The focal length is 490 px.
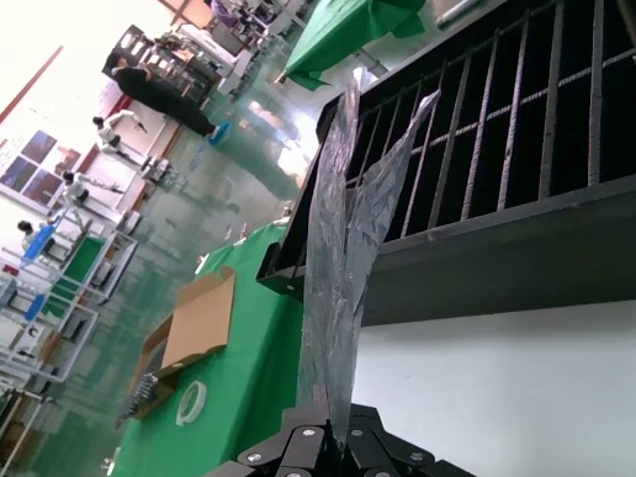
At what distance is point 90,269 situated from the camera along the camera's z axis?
6.167m

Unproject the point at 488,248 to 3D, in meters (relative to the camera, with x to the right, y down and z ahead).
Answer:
(0.142, 0.008, 0.405)

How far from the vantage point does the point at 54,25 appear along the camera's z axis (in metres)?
7.277

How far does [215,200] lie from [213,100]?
9.909ft

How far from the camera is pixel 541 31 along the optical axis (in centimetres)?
49.8

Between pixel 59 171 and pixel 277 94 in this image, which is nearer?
pixel 277 94

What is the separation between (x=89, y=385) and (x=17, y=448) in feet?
4.707

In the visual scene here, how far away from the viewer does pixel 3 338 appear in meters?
5.971

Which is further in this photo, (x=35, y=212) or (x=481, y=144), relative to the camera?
(x=35, y=212)

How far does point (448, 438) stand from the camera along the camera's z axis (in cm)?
50.7

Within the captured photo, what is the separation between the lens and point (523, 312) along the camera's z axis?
0.512 m

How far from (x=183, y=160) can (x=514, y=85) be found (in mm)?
7022

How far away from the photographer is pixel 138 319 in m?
4.790

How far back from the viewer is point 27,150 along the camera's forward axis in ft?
22.893

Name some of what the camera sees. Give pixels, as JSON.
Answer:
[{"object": "bag", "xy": [343, 275]}]

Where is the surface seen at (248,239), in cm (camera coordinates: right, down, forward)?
(-18.5, 0.2, 128.4)

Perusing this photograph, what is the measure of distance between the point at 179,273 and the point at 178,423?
3.600 m

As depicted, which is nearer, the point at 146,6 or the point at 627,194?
the point at 627,194
